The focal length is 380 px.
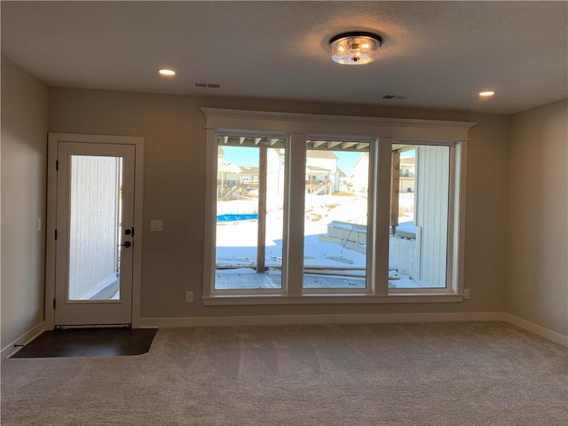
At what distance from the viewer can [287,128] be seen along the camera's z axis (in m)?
4.27

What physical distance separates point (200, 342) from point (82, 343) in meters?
1.10

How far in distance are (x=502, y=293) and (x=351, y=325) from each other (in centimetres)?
197

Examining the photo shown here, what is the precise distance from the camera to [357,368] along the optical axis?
314 cm

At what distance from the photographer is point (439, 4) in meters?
2.16

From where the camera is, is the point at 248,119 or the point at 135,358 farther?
the point at 248,119

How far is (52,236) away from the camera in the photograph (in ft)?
13.0

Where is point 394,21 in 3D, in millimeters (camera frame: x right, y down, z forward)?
(685, -1185, 2355)

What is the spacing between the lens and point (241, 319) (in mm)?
4250

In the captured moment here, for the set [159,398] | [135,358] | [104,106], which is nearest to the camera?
[159,398]

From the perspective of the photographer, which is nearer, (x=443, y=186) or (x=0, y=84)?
(x=0, y=84)

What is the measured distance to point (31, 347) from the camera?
345 cm

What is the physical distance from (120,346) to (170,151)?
2015 mm

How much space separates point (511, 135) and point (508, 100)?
761 mm

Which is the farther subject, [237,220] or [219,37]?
[237,220]

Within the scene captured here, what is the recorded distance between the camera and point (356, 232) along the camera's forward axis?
4.61 meters

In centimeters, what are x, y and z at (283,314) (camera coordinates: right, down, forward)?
(-1, 116, 433)

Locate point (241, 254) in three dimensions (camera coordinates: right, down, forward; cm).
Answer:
(-49, 48, 442)

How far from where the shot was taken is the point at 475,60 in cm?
296

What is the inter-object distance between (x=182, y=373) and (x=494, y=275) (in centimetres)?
380

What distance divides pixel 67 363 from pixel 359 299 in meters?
2.98

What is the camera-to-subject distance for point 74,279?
405cm

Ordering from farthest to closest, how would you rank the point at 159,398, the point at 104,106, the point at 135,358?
the point at 104,106
the point at 135,358
the point at 159,398
